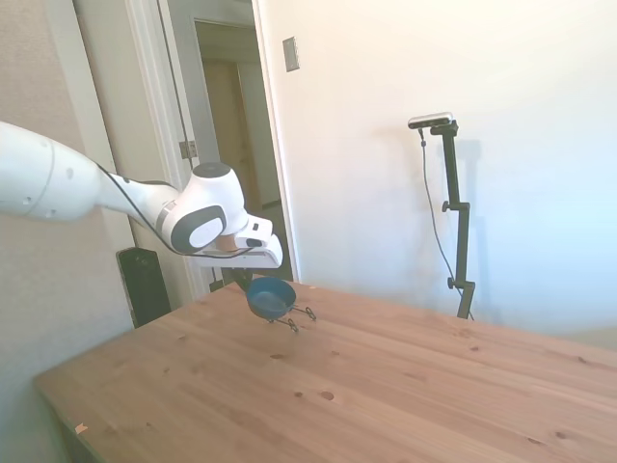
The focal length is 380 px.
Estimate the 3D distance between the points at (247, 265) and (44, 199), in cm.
43.4
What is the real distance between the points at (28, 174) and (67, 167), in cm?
4.2
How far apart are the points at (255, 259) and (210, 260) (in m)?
0.104
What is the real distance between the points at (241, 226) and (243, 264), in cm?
11.8
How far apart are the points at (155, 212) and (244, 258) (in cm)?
21.9
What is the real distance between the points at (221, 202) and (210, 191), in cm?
3.0
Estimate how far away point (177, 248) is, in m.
0.657
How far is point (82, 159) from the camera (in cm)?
49.9
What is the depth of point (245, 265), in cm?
83.4
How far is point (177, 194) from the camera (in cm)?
70.5
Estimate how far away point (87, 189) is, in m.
0.495
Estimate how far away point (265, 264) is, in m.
0.825
